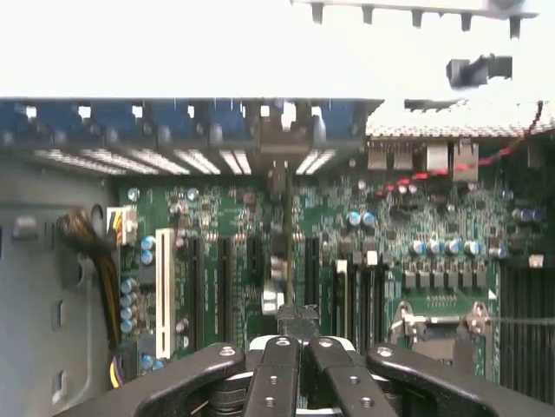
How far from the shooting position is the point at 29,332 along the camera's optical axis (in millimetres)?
160

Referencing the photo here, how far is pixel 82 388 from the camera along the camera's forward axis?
205 millimetres

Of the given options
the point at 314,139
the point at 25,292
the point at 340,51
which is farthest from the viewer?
the point at 340,51

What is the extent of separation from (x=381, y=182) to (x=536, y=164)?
100mm

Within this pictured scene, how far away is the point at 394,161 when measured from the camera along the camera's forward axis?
0.23m

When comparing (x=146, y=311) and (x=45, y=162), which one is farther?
(x=146, y=311)

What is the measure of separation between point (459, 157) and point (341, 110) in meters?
0.13

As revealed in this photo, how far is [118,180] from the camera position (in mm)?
239

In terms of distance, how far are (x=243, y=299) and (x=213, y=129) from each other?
0.474 ft

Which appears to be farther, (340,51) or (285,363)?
(340,51)

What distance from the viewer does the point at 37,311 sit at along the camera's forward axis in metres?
0.17

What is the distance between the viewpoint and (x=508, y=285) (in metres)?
0.25

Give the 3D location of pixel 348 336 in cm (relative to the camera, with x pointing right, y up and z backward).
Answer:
(5.1, -8.7, -24.0)

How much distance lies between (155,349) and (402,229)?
0.19 meters

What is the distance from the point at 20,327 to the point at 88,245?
4.6 cm

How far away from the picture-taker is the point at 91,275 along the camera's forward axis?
0.21 m

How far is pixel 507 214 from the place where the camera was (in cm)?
24.8

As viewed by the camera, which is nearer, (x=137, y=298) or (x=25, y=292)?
(x=25, y=292)

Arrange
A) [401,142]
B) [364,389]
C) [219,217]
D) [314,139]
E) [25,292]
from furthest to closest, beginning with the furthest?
[219,217]
[401,142]
[25,292]
[314,139]
[364,389]

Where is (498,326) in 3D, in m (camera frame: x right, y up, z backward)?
(0.162, -0.083, -0.247)

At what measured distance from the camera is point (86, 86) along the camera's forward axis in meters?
0.09

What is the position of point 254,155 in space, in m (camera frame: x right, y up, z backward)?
(-0.010, 0.026, -0.156)

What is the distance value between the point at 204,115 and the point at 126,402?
97mm
